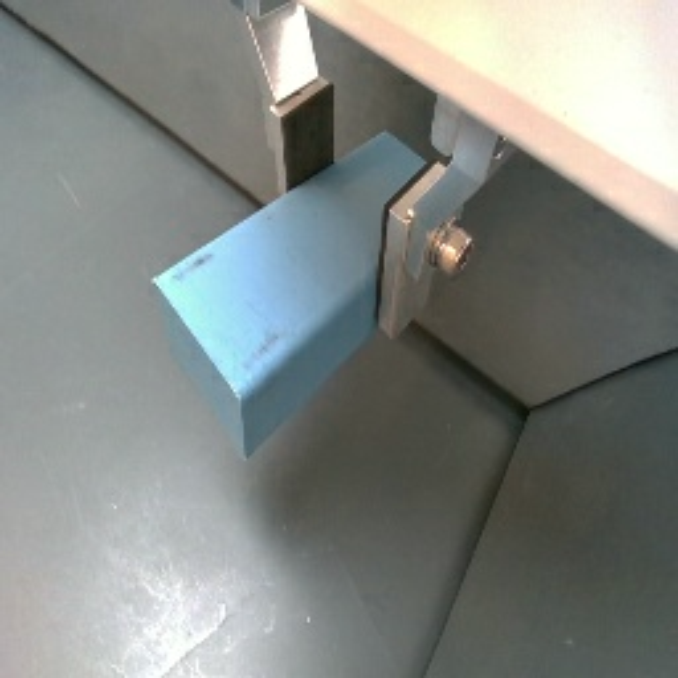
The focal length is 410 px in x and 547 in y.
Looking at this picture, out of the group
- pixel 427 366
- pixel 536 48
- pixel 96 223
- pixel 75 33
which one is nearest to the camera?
pixel 536 48

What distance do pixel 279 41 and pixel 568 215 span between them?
144mm

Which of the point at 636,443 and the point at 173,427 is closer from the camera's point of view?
the point at 636,443

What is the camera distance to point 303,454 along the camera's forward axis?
7.67 inches

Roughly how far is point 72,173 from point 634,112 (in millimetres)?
303

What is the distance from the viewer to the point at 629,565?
0.451 feet

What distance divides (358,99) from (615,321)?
152mm

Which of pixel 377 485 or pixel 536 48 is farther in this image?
pixel 377 485

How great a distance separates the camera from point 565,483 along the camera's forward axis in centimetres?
16.9

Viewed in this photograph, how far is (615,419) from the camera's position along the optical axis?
17.5 centimetres

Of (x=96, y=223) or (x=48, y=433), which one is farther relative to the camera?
(x=96, y=223)

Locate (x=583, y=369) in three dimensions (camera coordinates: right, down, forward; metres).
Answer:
(0.119, 0.011, 0.193)

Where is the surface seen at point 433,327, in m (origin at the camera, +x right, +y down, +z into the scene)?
(0.054, -0.005, 0.221)

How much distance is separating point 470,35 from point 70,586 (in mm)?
194

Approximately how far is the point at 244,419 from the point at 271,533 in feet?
0.292

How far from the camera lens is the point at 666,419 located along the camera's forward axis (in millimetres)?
163

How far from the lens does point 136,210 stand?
0.257 meters

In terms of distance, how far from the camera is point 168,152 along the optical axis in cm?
28.5

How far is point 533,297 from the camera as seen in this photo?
199 mm

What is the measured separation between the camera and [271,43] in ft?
0.402

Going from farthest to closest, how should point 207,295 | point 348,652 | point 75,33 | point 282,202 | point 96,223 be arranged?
1. point 75,33
2. point 96,223
3. point 348,652
4. point 282,202
5. point 207,295

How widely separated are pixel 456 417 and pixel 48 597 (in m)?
0.187

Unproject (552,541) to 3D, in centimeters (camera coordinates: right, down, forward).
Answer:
(8.4, 5.8, 15.6)
